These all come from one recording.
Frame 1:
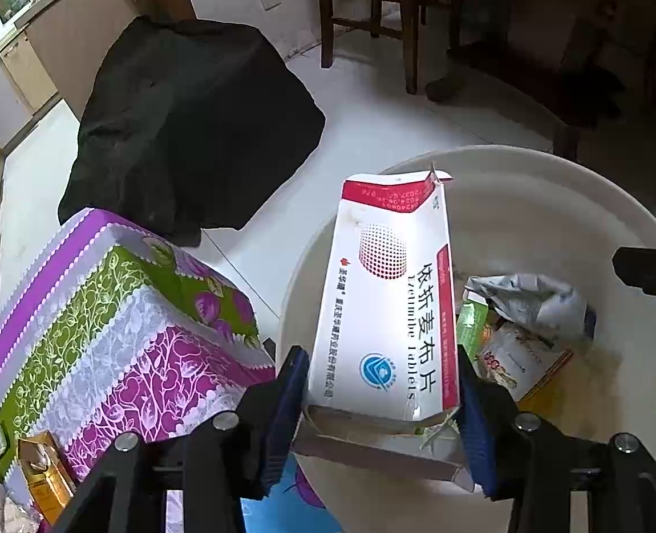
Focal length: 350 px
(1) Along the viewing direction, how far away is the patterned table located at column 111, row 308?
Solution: 259 millimetres
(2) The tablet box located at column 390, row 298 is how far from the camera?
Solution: 125 millimetres
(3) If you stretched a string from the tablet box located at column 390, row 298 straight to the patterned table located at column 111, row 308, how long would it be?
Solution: 251 millimetres
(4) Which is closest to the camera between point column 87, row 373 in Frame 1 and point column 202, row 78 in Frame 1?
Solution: Point column 87, row 373 in Frame 1
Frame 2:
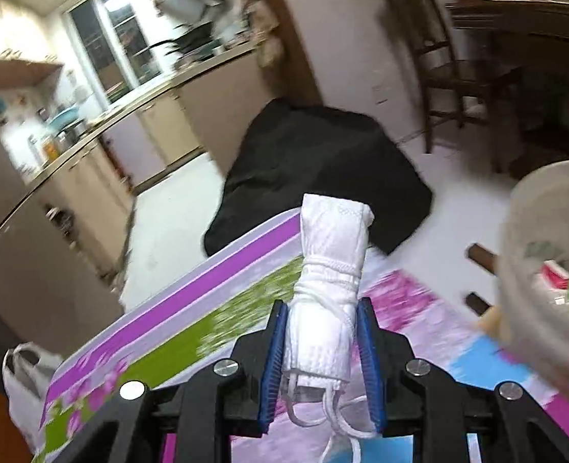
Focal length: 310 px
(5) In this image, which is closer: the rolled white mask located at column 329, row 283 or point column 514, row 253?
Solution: The rolled white mask located at column 329, row 283
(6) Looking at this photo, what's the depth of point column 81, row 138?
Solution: 2393 millimetres
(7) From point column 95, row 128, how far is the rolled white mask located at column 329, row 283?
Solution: 3172 millimetres
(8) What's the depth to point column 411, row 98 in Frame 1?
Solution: 1097 millimetres
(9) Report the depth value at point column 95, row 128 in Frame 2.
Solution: 2495 millimetres
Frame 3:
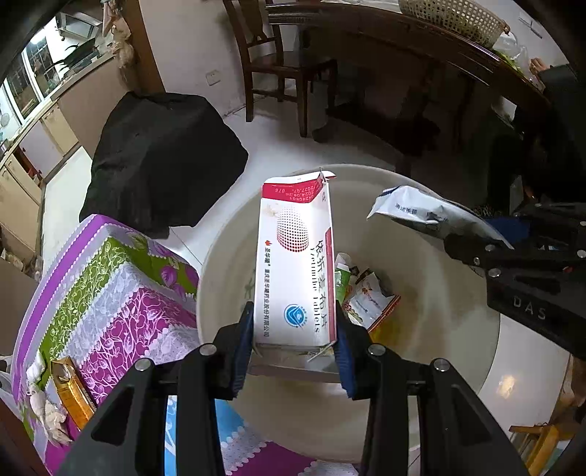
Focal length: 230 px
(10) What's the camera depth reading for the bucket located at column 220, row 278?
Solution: 165 millimetres
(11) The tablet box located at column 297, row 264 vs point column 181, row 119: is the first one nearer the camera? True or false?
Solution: True
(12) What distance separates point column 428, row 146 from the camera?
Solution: 1113 millimetres
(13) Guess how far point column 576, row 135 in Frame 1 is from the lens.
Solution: 727 millimetres
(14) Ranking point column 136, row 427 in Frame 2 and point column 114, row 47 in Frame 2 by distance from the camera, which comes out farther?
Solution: Point column 114, row 47 in Frame 2
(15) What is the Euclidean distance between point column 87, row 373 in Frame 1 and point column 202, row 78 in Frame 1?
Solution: 888 millimetres
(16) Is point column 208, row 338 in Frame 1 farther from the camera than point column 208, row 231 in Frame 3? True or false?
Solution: False
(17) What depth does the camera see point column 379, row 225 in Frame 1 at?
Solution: 147 millimetres
